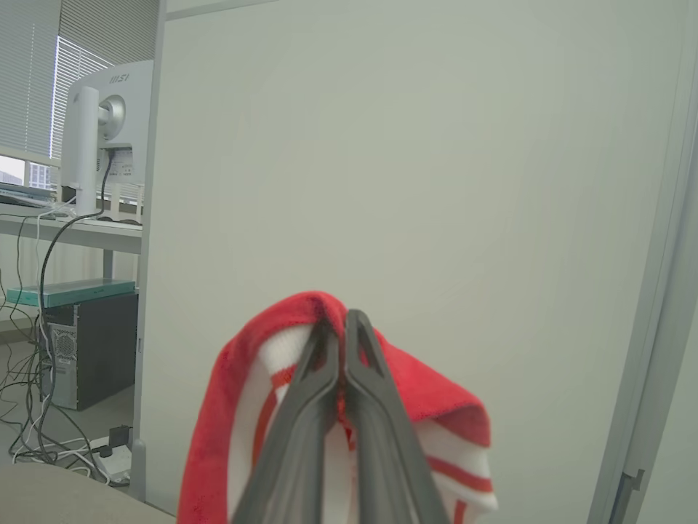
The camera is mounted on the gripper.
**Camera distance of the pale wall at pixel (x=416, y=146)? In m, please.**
0.549 m

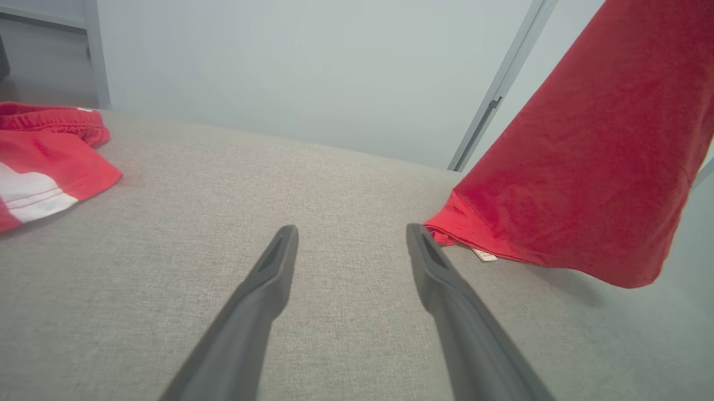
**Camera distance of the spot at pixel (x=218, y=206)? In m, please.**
0.259 m

